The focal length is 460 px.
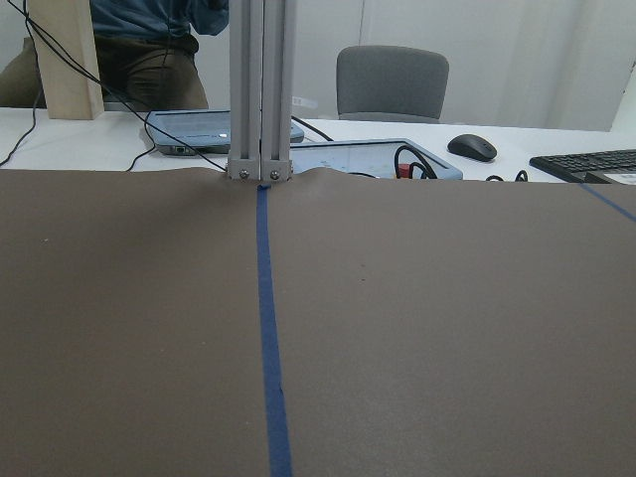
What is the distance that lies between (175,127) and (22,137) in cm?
28.7

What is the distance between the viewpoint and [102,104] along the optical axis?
1069 millimetres

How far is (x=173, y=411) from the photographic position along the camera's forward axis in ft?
0.754

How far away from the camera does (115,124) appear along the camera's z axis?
39.26 inches

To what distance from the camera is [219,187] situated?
0.487 meters

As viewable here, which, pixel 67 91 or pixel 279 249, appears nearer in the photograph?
pixel 279 249

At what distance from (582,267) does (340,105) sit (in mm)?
1399

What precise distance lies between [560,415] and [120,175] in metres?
0.458

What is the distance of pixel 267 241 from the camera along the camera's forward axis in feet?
1.284

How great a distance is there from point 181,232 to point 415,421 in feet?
0.833

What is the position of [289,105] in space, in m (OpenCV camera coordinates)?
(-0.029, -0.140, 0.481)

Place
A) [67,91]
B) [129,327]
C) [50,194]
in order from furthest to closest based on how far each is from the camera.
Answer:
[67,91]
[50,194]
[129,327]

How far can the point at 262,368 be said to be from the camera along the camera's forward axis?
261 millimetres

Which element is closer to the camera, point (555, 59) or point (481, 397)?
point (481, 397)

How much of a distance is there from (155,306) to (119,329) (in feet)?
0.094

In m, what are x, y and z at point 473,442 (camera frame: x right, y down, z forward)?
(0.076, 0.099, 0.226)

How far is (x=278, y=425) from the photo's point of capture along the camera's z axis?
0.228m

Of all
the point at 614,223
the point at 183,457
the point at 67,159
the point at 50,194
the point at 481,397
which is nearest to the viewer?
the point at 183,457

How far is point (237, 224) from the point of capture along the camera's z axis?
417 millimetres

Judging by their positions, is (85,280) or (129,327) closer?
(129,327)

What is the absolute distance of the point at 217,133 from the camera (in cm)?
90.2

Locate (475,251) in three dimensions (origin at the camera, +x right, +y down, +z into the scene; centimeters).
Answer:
(13.7, 1.0, 40.0)

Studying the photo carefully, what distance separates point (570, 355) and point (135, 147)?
81.7cm
